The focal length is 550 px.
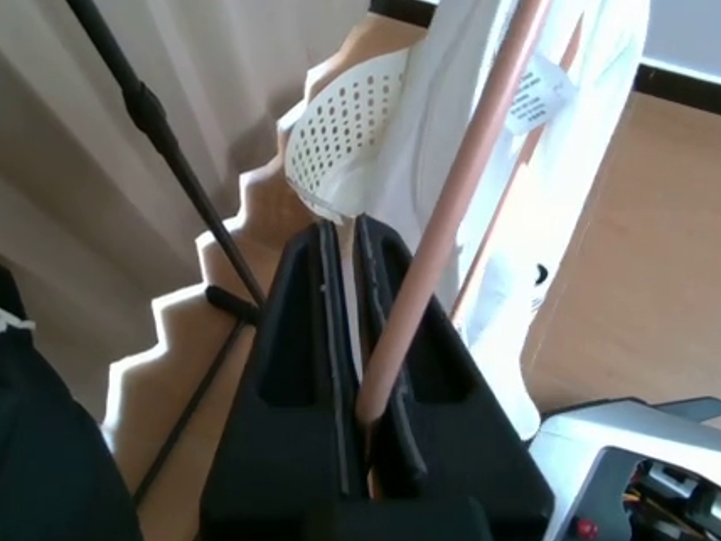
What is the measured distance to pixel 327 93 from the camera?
1.15 m

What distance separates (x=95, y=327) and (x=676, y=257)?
1293mm

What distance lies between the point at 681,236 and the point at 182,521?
50.82 inches

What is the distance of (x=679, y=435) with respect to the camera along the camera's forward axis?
3.087 feet

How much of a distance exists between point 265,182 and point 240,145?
220 millimetres

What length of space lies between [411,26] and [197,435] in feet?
4.03

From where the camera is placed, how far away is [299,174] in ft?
3.96

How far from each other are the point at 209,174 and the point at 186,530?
76.8cm

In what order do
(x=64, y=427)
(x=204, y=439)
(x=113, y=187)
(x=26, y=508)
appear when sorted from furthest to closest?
1. (x=204, y=439)
2. (x=113, y=187)
3. (x=64, y=427)
4. (x=26, y=508)

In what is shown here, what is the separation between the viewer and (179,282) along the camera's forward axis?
1.32 m

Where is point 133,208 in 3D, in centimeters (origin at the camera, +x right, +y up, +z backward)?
(-43.9, 12.2, -102.1)

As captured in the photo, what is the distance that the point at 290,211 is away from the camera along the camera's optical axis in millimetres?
1437

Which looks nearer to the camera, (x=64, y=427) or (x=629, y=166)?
(x=64, y=427)

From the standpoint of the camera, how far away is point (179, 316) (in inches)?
52.63

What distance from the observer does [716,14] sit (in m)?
1.32

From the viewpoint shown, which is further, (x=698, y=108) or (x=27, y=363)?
(x=698, y=108)

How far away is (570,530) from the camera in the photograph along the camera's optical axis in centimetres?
89.5

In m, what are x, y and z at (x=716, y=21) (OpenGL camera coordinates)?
(0.809, 0.572, -1.329)

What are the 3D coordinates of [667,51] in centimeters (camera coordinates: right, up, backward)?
(76.6, 55.2, -144.6)

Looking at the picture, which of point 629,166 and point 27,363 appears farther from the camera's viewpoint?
point 629,166

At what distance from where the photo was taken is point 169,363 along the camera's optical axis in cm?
129.1

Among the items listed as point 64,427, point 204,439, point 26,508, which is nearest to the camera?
point 26,508

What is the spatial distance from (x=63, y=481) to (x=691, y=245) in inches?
53.97
